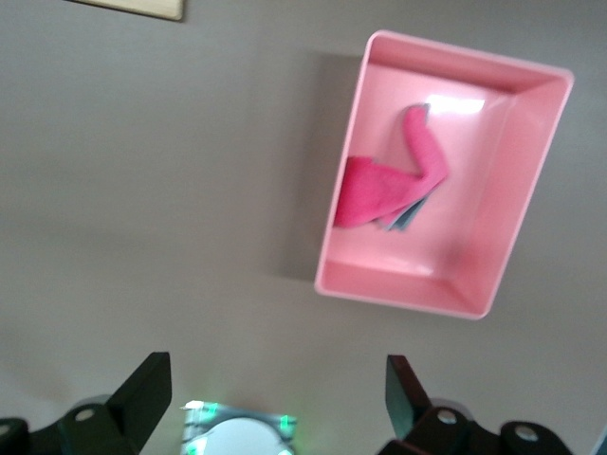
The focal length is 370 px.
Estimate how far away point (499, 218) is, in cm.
50.6
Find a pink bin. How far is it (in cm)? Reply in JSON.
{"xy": [496, 104], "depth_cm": 51.7}
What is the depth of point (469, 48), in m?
0.496
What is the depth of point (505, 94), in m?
0.513
